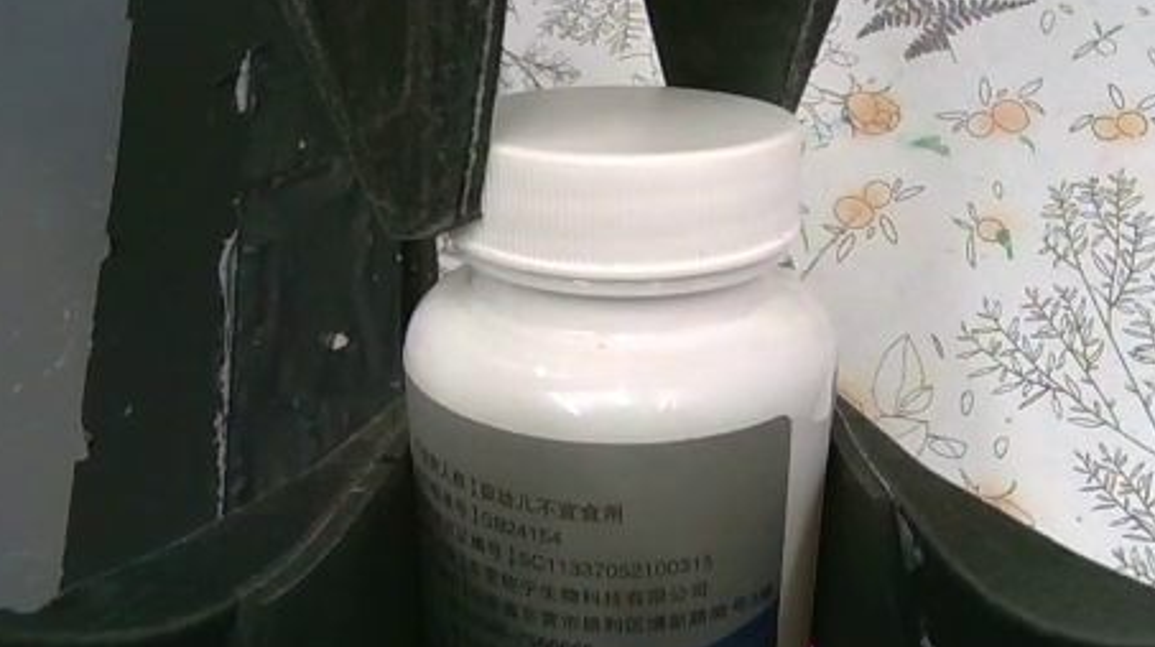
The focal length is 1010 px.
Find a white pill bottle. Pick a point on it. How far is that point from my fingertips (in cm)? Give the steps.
Where the fingertips would meet: at (626, 410), depth ≈ 14.9 cm
White pill bottle: at (620, 370), depth ≈ 9.8 cm
Forward = object depth − fingertip depth = 9.8 − 14.9 = -5.1 cm
Right of the fingertips ≈ 0.0 cm
Down from the fingertips ≈ -1.0 cm
Distance = √(forward² + right² + down²) = √((-5.1)² + 0.0² + (-1.0)²) = 5.2 cm
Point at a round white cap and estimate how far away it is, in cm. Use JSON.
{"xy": [615, 182], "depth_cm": 9.4}
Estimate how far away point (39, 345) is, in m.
0.364
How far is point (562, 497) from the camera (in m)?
0.099
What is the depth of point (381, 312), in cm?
34.3
